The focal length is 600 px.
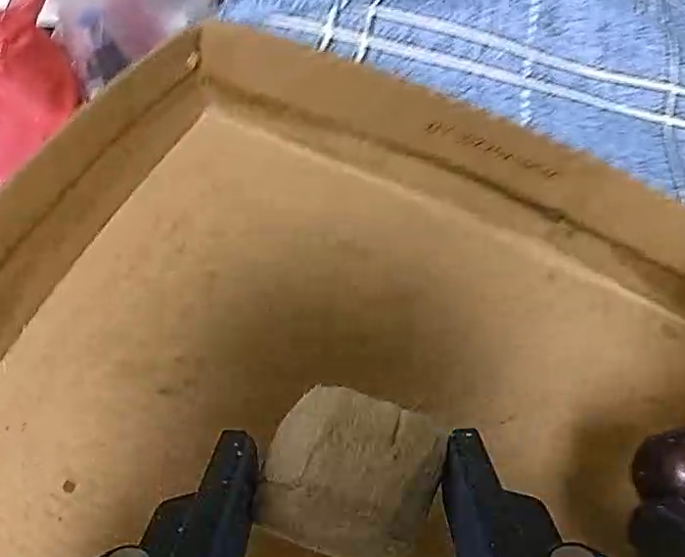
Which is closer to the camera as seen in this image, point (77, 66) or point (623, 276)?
point (623, 276)

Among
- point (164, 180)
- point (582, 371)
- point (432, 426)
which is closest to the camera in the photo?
point (432, 426)

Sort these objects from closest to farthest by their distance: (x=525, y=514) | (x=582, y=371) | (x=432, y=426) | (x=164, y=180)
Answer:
(x=525, y=514), (x=432, y=426), (x=582, y=371), (x=164, y=180)

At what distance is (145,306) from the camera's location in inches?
6.35

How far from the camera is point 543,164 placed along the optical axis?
168 mm

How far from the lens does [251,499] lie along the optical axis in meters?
0.105

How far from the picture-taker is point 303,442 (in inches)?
4.27

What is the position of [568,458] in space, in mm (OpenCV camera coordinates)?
(61, 49, 150)

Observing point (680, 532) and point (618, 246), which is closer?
point (680, 532)

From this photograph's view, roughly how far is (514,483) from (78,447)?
0.111 meters

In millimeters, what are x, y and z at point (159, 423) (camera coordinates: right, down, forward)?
(-46, 36, 143)

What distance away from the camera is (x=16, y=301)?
147 mm

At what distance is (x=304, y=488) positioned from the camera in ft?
0.339

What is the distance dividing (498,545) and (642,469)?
0.151 feet

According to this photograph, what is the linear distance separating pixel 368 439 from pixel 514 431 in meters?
0.062

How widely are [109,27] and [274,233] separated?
1.625ft

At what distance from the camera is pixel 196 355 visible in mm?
155

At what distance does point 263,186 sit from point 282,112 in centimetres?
2.7

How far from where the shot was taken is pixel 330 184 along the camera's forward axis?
19.4 cm

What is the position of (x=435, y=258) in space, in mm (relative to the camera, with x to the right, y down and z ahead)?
(29, -6, 183)

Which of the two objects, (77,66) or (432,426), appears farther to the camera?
(77,66)

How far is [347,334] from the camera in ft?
0.539

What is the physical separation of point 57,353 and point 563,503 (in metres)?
0.141
